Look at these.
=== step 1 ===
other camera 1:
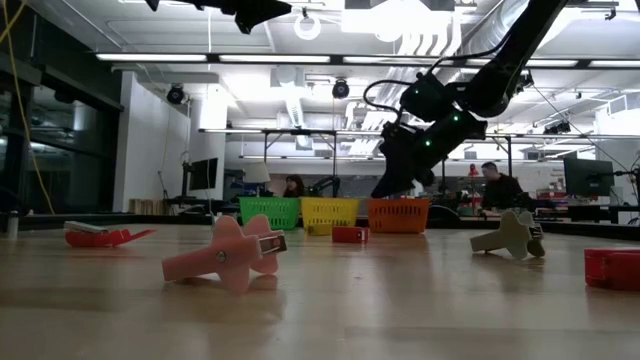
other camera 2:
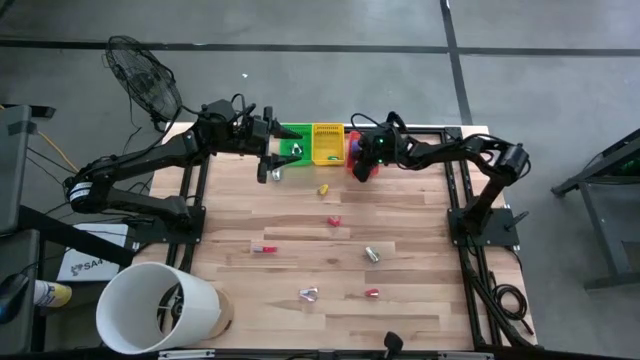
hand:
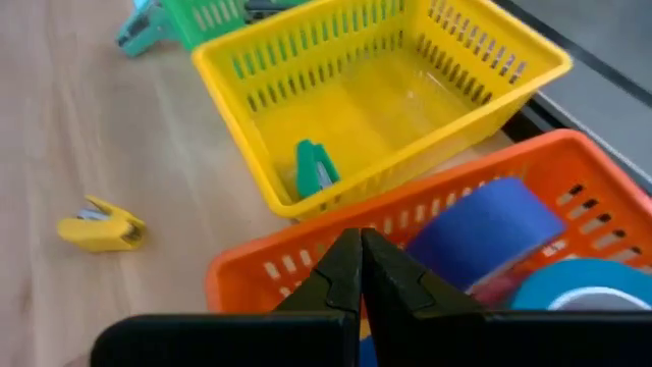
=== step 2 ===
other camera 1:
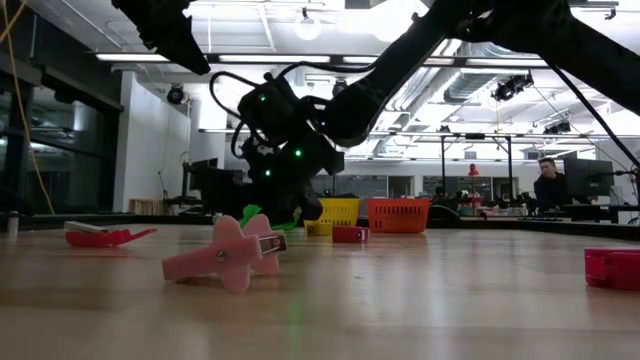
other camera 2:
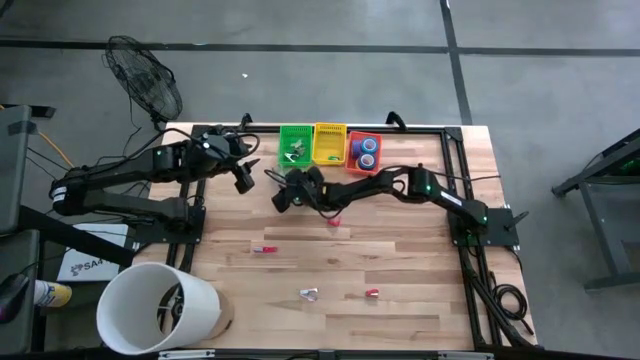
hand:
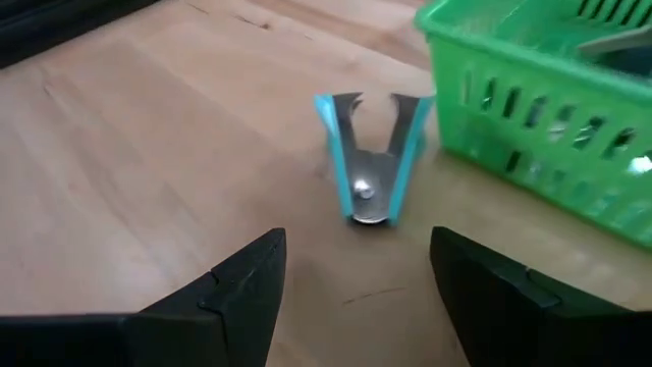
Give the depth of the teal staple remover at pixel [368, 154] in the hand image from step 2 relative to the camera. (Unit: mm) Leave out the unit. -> 143
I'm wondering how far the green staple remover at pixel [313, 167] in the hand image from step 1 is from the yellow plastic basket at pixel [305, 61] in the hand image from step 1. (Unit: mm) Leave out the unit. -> 72
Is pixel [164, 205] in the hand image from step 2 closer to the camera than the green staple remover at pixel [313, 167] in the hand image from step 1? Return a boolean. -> true
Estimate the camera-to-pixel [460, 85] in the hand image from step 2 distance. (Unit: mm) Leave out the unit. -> 115
